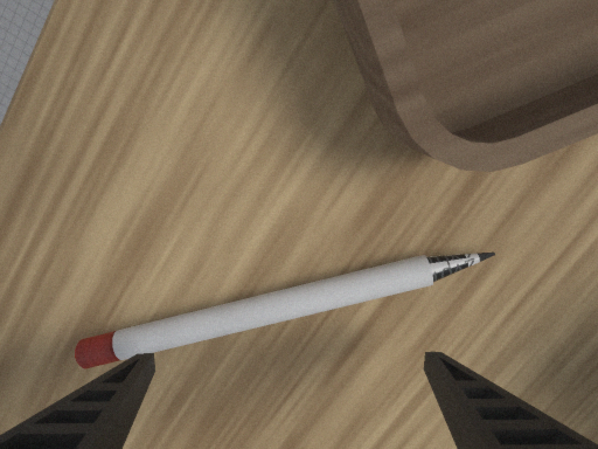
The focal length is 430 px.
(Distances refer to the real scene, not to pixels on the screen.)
[INFO] spatial distance pixel (x=556, y=289) to pixel (x=489, y=118): 6.1 cm
[INFO] distance the pen at (x=272, y=308) to pixel (x=314, y=117): 5.8 cm
[INFO] the pen at (x=272, y=308) distance to camera: 13.0 cm
